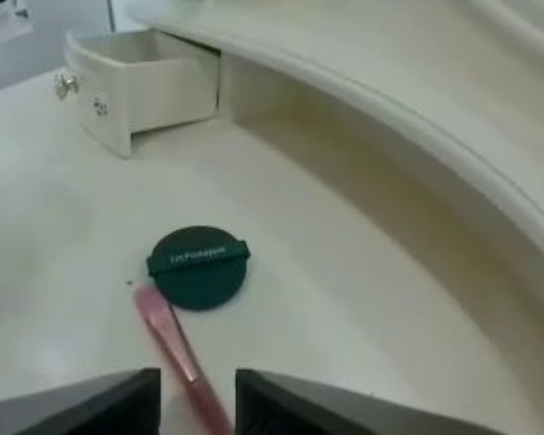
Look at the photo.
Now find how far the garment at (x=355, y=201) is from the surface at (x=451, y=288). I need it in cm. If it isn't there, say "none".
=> none
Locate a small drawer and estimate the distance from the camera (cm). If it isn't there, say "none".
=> (x=144, y=88), 19.3 cm
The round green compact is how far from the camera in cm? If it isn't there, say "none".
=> 14.8 cm.
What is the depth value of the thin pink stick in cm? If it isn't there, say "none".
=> 12.4 cm.
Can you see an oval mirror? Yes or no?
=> No.
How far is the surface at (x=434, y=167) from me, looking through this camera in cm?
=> 23.6 cm.
